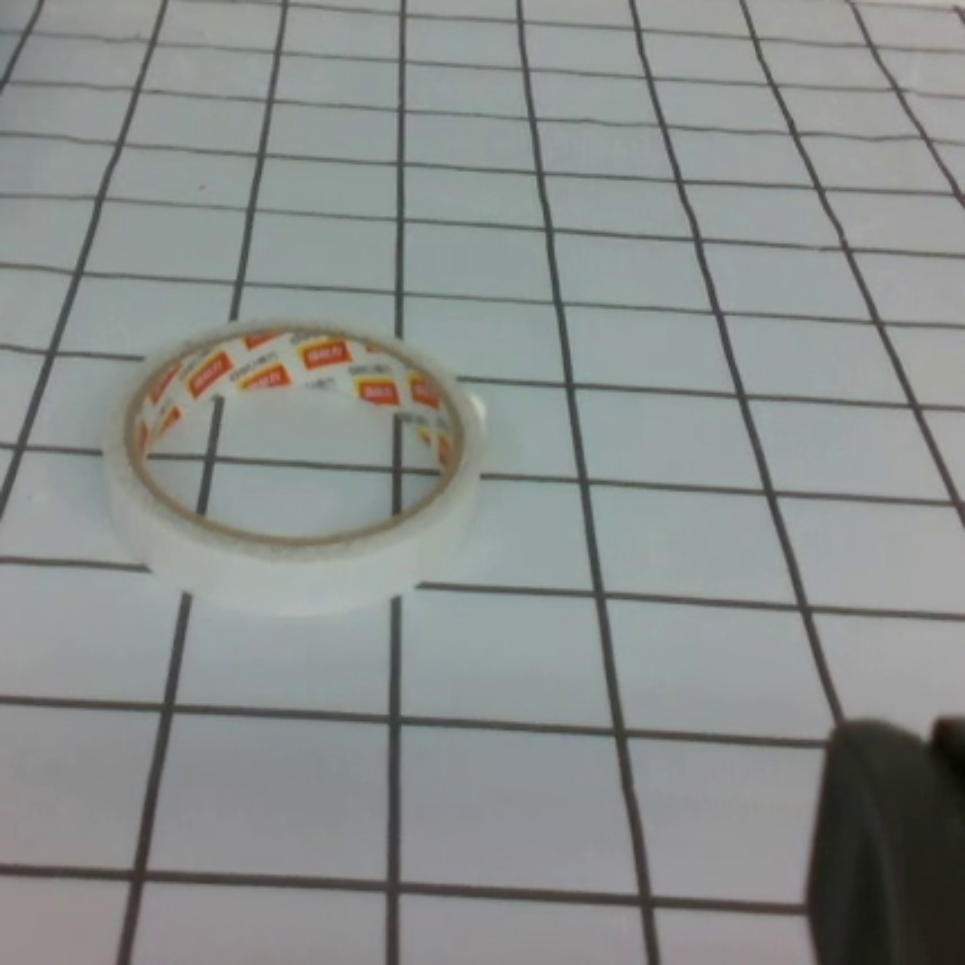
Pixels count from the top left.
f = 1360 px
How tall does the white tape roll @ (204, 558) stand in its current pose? ~2 cm
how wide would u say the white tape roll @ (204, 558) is ~9 cm
